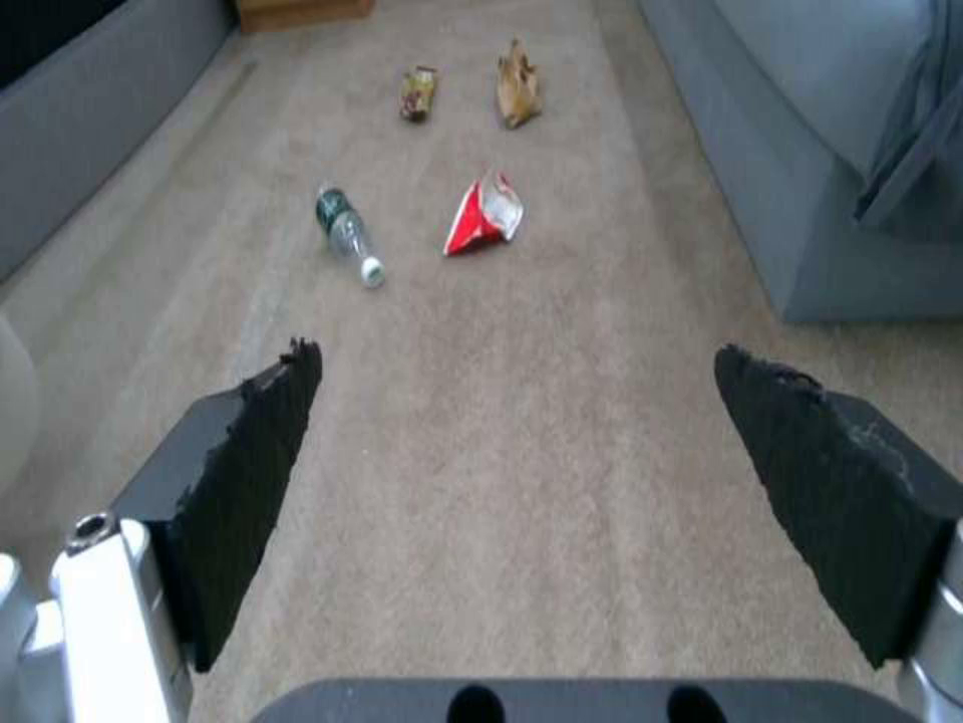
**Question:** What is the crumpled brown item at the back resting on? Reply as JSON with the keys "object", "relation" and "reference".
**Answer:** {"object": "crumpled brown item", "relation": "on", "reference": "carpet"}

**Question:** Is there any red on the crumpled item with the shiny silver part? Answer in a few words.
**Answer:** Yes, it is partly red.

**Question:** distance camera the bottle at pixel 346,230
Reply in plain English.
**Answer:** The bottle at pixel 346,230 appears at a camera distance of 751 mm.

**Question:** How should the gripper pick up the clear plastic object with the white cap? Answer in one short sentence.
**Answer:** Grip it gently around the middle so the thin plastic isn't crushed.

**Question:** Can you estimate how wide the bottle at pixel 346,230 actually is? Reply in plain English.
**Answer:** The width of the bottle at pixel 346,230 is 59 mm.

